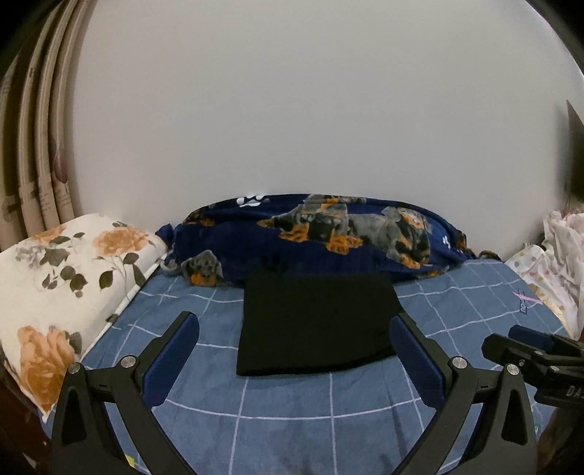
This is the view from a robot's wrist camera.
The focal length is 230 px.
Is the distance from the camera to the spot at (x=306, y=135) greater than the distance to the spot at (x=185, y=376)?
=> Yes
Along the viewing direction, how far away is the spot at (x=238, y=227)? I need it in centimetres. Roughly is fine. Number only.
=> 53
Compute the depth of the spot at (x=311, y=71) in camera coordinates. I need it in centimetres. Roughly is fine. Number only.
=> 48
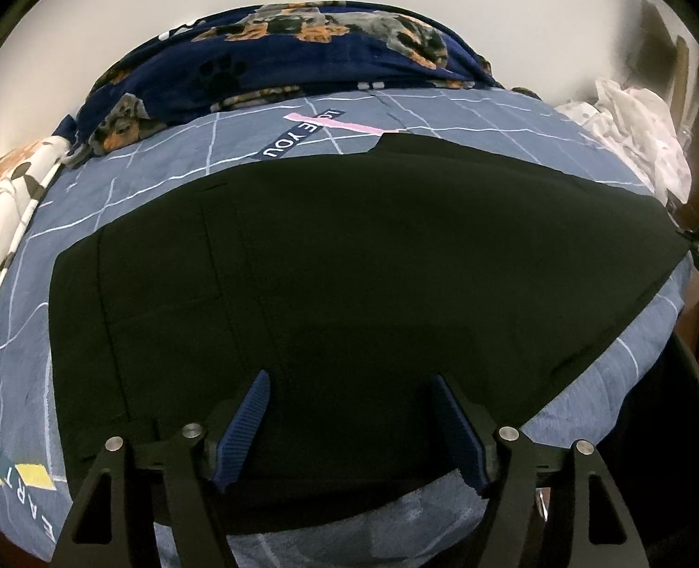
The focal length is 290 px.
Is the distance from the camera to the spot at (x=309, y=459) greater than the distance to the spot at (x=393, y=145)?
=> No
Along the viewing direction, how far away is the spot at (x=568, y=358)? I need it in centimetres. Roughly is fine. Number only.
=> 12
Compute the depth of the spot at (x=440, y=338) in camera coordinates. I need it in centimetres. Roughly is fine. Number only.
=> 12
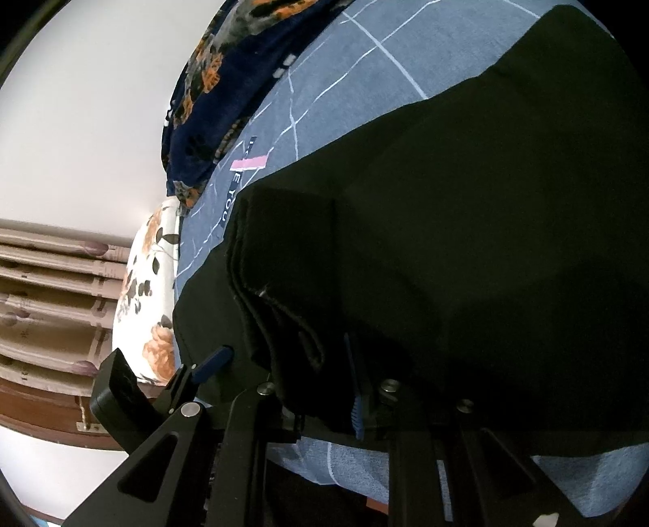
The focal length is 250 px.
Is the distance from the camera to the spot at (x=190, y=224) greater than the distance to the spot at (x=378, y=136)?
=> Yes
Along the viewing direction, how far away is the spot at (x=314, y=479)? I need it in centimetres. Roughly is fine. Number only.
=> 15
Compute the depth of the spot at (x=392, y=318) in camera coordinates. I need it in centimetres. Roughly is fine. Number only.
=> 12
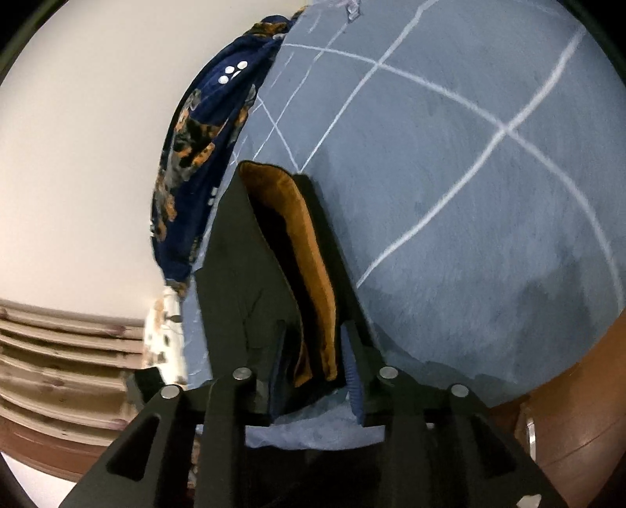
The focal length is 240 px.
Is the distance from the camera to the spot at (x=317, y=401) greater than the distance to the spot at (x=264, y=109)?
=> No
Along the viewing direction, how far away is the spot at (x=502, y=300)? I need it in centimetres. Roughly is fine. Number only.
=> 8
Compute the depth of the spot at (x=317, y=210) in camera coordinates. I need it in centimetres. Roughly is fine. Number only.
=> 18
